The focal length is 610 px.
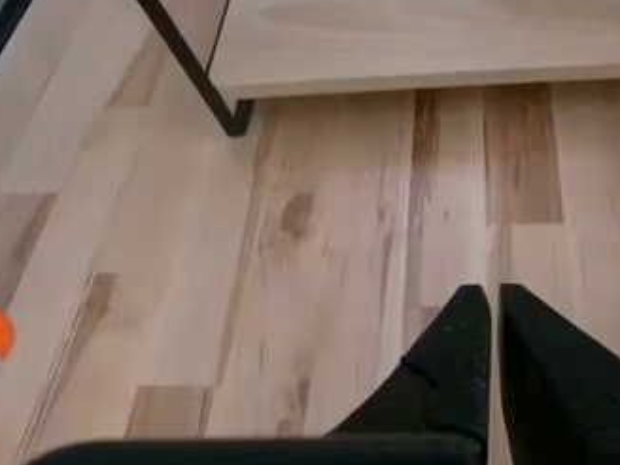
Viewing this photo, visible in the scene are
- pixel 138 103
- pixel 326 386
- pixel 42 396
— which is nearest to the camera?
pixel 326 386

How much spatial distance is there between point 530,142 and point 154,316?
0.775 feet

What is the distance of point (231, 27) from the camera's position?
0.399 m

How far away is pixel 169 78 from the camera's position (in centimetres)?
45.5

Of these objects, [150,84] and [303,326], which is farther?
[150,84]

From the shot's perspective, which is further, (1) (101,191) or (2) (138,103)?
(2) (138,103)

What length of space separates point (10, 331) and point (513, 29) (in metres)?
0.300

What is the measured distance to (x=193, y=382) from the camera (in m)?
0.329

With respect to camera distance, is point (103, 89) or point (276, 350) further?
point (103, 89)

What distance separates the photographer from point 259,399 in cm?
31.5

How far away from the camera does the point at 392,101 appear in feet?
1.307

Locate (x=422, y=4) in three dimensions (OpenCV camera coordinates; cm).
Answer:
(7.0, -14.2, 37.3)

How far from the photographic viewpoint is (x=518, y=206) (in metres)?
0.335

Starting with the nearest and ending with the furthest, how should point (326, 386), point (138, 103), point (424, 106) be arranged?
point (326, 386), point (424, 106), point (138, 103)

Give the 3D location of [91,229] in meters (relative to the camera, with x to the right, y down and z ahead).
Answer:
(-0.126, -0.002, 0.397)

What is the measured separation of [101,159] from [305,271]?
6.58 inches

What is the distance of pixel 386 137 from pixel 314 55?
6.6cm

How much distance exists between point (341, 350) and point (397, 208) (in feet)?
0.292

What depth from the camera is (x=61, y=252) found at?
0.393m

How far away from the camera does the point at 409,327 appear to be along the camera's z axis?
315 millimetres

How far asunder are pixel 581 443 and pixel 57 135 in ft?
1.453

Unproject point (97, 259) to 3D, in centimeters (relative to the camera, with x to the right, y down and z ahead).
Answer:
(-11.8, 1.5, 38.4)

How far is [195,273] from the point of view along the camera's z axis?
0.363m
